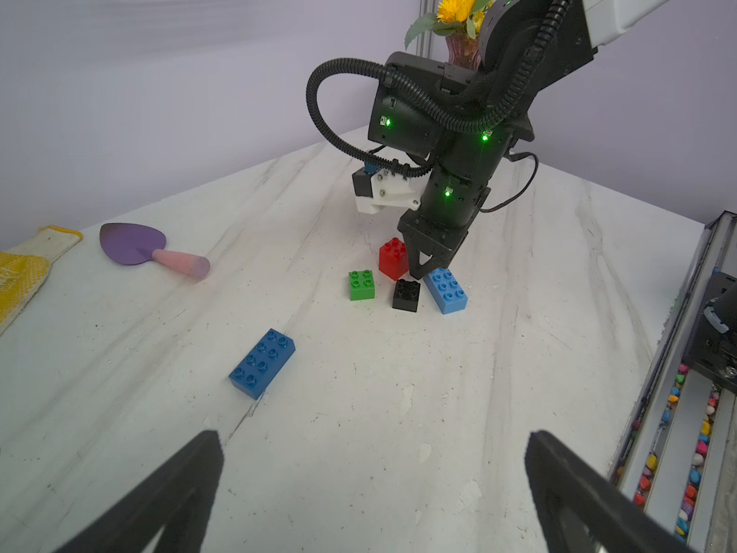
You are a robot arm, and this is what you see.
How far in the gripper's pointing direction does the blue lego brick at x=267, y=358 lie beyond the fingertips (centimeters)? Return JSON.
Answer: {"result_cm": 19.4}
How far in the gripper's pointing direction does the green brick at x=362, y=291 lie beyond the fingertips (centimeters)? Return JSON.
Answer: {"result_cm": 29.0}
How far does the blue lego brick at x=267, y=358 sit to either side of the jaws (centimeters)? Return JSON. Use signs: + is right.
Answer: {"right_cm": -12.0}
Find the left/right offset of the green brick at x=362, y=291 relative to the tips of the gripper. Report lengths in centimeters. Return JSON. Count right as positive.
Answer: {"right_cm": -2.3}
